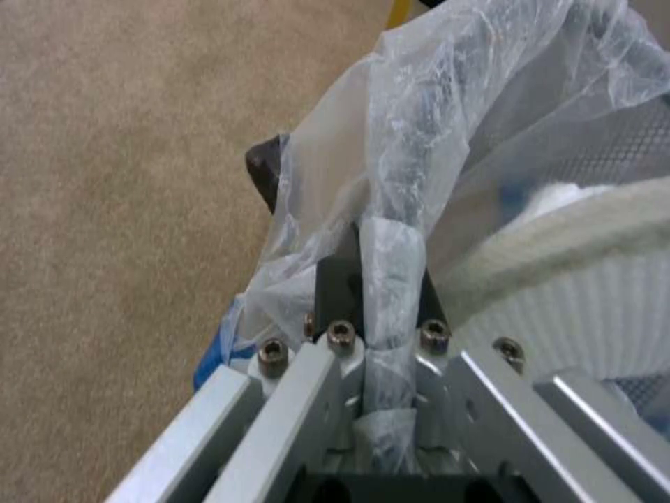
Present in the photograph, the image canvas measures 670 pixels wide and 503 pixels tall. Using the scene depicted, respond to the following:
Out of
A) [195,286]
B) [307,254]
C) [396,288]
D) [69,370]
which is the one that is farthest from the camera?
[195,286]

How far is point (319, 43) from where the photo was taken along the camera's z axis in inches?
27.58

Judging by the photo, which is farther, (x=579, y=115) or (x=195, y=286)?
(x=195, y=286)

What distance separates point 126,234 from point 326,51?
48.2 centimetres

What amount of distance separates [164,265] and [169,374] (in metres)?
0.096

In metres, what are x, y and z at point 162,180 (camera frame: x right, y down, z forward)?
(-0.216, -0.069, 0.426)

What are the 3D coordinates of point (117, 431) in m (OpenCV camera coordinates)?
(-0.188, 0.116, 0.292)

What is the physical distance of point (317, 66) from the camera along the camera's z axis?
65.6 cm

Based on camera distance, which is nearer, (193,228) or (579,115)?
(579,115)

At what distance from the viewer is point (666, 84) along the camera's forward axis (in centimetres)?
13.8

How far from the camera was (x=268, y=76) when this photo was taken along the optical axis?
0.593 metres

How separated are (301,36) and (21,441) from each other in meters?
0.640

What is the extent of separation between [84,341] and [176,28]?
1.449 feet

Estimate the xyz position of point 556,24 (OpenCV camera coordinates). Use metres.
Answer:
(0.082, -0.063, 0.124)

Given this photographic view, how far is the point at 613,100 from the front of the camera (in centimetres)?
14.3

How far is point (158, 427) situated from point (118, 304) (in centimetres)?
10.6

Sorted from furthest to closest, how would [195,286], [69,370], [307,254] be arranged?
[195,286], [69,370], [307,254]

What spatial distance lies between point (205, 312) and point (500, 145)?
1.013ft

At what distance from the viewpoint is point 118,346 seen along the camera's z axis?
0.323m

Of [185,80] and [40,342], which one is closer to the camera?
[40,342]

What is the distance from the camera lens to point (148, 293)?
35.5 centimetres

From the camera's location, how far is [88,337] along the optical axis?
0.319m

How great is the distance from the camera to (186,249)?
0.391 m
